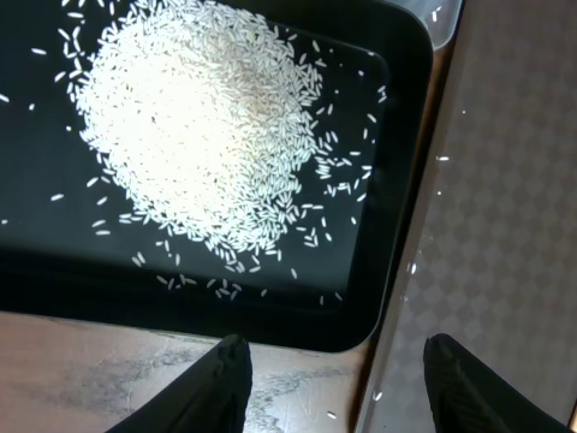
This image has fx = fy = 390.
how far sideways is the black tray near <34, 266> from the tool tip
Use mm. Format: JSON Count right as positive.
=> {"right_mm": -165}
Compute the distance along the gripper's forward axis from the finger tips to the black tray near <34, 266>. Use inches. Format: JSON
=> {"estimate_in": 4.3}
